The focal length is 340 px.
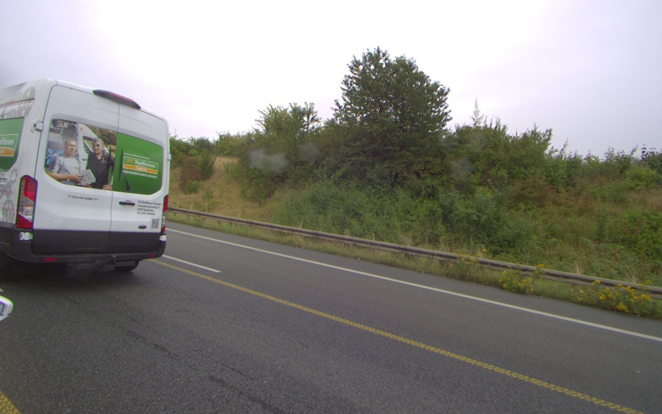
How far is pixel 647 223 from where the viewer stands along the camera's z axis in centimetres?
1312

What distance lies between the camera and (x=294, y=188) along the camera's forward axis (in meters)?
23.6

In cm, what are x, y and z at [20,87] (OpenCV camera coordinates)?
(-432, -171, 471)

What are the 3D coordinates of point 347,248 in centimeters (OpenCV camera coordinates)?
(62, 129, 1406)

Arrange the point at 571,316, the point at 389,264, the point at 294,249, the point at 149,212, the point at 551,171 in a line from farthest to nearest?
the point at 551,171, the point at 294,249, the point at 389,264, the point at 571,316, the point at 149,212

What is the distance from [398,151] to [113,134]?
18074 mm

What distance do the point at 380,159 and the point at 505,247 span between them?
30.3 feet

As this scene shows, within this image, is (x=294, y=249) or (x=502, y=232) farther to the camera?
(x=502, y=232)

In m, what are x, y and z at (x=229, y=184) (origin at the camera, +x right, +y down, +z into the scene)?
(-8.53, -2.57, 28.27)

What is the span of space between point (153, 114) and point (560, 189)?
19.4 metres

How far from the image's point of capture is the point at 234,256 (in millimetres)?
9666

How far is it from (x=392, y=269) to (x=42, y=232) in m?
9.22

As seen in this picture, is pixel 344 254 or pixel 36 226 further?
pixel 344 254

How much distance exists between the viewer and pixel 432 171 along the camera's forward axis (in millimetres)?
19032

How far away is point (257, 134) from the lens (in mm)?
33957

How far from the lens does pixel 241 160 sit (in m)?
27.2

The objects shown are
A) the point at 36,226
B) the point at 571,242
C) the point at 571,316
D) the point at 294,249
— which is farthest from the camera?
the point at 571,242

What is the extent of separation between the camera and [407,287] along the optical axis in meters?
8.46

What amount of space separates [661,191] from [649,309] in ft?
34.5

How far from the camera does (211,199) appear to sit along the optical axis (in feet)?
81.7

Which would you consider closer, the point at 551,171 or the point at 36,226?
the point at 36,226

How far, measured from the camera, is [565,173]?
18.3 metres

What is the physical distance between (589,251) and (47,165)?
1696 centimetres
